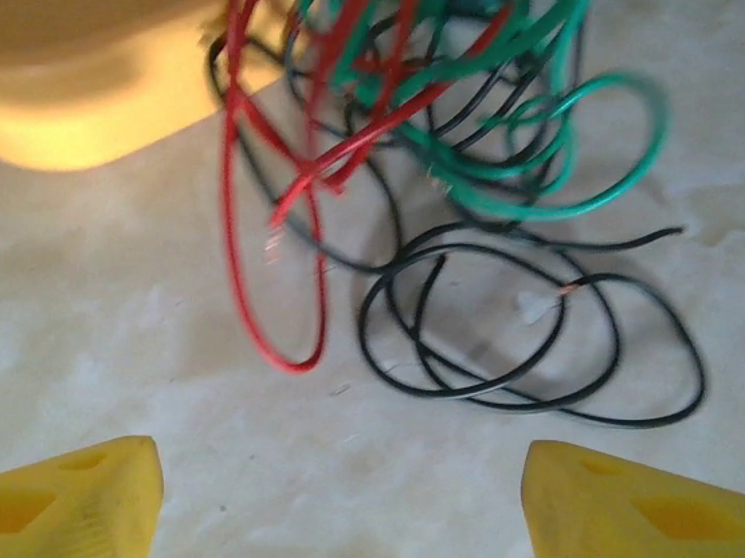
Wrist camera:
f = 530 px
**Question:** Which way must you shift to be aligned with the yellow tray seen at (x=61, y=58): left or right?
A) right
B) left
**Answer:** B) left

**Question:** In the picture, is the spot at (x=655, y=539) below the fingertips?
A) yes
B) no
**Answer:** A) yes

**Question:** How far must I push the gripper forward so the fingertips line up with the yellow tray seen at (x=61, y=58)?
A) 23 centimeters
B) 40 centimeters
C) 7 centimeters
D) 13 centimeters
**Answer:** C) 7 centimeters

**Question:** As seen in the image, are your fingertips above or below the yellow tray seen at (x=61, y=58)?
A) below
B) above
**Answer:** A) below

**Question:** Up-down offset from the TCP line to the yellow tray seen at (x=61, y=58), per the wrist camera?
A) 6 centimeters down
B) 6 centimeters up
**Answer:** B) 6 centimeters up

